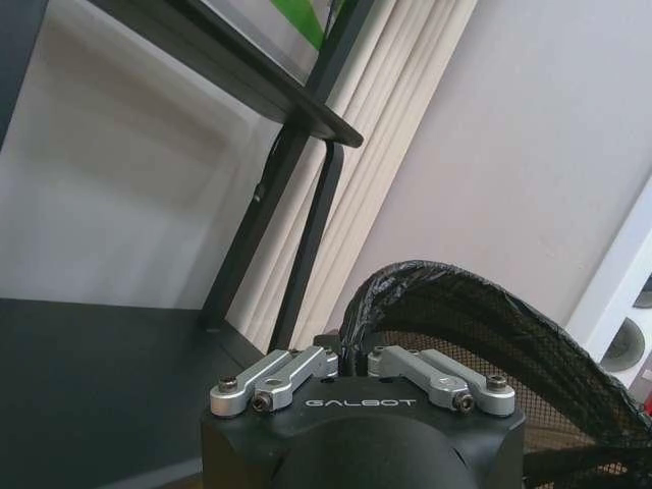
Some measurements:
[request] How far from the camera would you say the spot at (118, 66) is?
A. 66.7 cm B. 103.7 cm C. 161.2 cm D. 250.5 cm
[reply] A.
[request] Looking at this photo, would you say the spot at (415, 94) is nearer to the camera than the spot at (67, 47)?
A. Yes B. No
[reply] B.
[request] How much distance separates the camera from the spot at (487, 240)?
A. 33.6 cm B. 60.1 cm C. 192.9 cm D. 107.7 cm
[reply] D.
[request] is the camera less than 160 cm away from the spot at (187, 231)
A. No B. Yes
[reply] B.
[request] I'd like the distance from the camera to the spot at (404, 47).
A. 214.7 cm B. 98.1 cm C. 44.8 cm D. 469.9 cm
[reply] B.
[request] Based on this photo, what's the distance between the spot at (187, 231) and the spot at (67, 47)?
A. 28.0 cm B. 91.3 cm C. 41.5 cm D. 61.6 cm
[reply] C.
[request] From where this photo was taken, how far away is the spot at (471, 191)?
A. 488.5 cm B. 233.7 cm C. 111.8 cm D. 53.5 cm
[reply] C.
